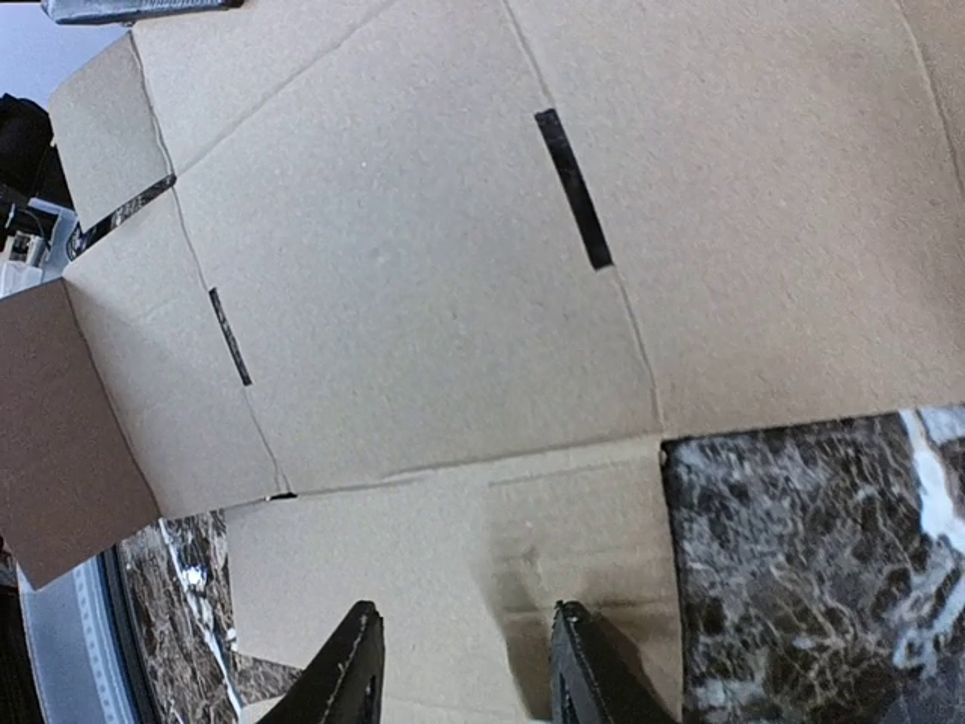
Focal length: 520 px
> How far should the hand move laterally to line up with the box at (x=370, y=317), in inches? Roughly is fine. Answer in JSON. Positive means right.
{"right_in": -1}
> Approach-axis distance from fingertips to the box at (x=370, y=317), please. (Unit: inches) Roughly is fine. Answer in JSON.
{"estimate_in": 2}
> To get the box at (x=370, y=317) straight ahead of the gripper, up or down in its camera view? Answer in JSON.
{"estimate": "up"}
